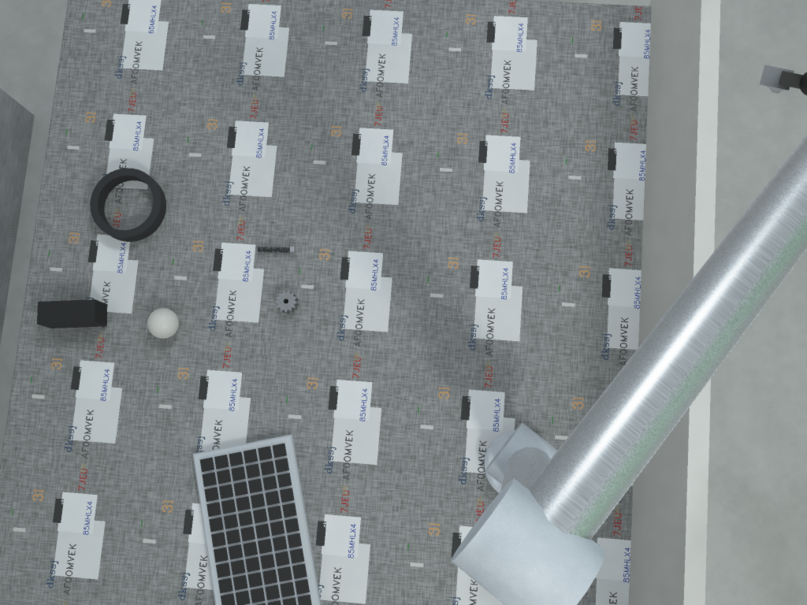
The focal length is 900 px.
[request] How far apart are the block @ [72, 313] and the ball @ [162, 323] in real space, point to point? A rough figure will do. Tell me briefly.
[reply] Estimated: 12 cm.
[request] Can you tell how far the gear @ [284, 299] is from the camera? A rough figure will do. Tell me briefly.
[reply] It's roughly 118 cm from the lens.
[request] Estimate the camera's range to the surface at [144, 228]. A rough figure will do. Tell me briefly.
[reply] Somewhere near 120 cm.
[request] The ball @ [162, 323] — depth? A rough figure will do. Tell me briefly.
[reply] The depth is 116 cm.
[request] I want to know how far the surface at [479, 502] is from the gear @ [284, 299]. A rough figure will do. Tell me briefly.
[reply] Estimated: 36 cm.
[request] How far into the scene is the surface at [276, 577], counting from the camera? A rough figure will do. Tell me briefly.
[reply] I'd estimate 113 cm.
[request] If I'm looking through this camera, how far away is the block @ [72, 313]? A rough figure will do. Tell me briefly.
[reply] 117 cm from the camera.
